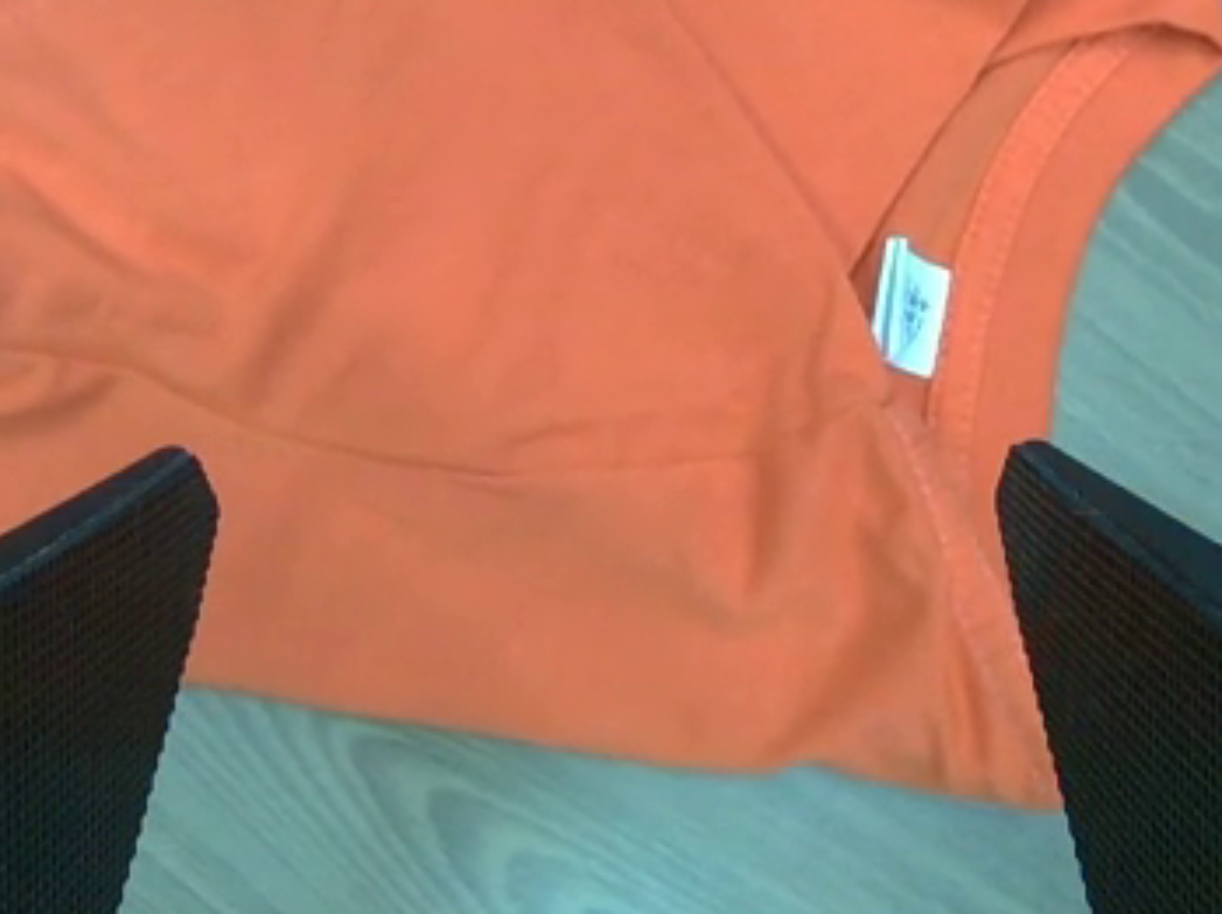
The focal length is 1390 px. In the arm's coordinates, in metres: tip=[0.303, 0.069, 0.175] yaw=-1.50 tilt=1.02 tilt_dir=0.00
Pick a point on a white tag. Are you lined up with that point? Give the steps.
White tag: at (915, 288)
Spot straight below the gripper: (550, 488)
Error right in the picture ≈ 0.082 m
Error up in the picture ≈ 0.044 m
Picture right, in the arm's axes = (cos(yaw), sin(yaw)) = (cos(-1.50), sin(-1.50)) = (0.071, -0.997)
Picture up, in the arm's axes = (-sin(yaw), cos(yaw)) = (0.997, 0.071)
Move = error right × picture right + error up × picture up = 0.082 × (0.071, -0.997) + 0.044 × (0.997, 0.071) = (0.050, -0.079) m
Target = tip + move = (0.303, 0.069) + (0.050, -0.079) = (0.353, -0.010) m
Distance to move = √(0.050² + (-0.079)²) = 0.093 m
Lined up (within 0.02 m)? 0.093 ≥ 0.02, so no
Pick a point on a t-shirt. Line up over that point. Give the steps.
T-shirt: at (106, 26)
Spot straight below the gripper: (550, 488)
Error right in the picture ≈ -0.100 m
Error up in the picture ≈ 0.104 m
Picture right, in the arm's axes = (cos(yaw), sin(yaw)) = (cos(-1.50), sin(-1.50)) = (0.071, -0.997)
Picture up, in the arm's axes = (-sin(yaw), cos(yaw)) = (0.997, 0.071)
Move = error right × picture right + error up × picture up = -0.100 × (0.071, -0.997) + 0.104 × (0.997, 0.071) = (0.097, 0.107) m
Target = tip + move = (0.303, 0.069) + (0.097, 0.107) = (0.400, 0.176) m
Distance to move = √(0.097² + 0.107²) = 0.144 m
Lined up to begin with (within 0.02 m)? 0.144 ≥ 0.02, so no
